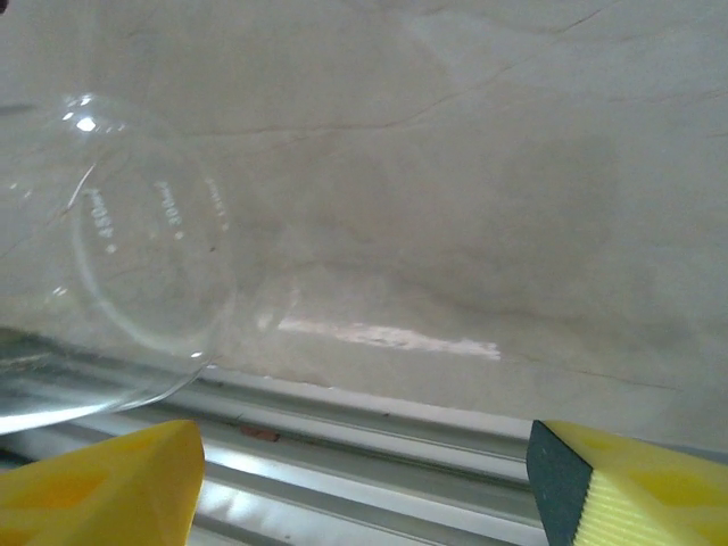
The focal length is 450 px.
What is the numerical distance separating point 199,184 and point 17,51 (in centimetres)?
11.0

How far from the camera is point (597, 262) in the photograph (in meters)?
0.123

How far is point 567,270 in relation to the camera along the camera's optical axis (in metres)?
0.126

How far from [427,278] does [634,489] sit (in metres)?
0.087

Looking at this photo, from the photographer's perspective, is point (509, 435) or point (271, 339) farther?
point (271, 339)

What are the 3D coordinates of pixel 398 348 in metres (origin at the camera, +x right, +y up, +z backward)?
(0.013, -0.025, -0.151)

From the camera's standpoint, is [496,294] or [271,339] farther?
[271,339]

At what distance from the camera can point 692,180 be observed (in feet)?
0.364

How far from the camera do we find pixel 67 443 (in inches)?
9.15

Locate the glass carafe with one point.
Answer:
(148, 262)

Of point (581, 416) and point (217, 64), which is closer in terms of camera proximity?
point (581, 416)

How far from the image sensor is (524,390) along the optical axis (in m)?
0.137

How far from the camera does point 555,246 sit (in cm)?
12.6

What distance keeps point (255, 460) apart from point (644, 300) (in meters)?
0.153

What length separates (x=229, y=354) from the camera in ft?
0.590

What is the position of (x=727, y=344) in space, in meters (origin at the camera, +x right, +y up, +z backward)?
(0.096, -0.018, -0.115)

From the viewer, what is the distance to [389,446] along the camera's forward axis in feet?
0.523

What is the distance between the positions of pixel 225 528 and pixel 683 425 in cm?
18.4
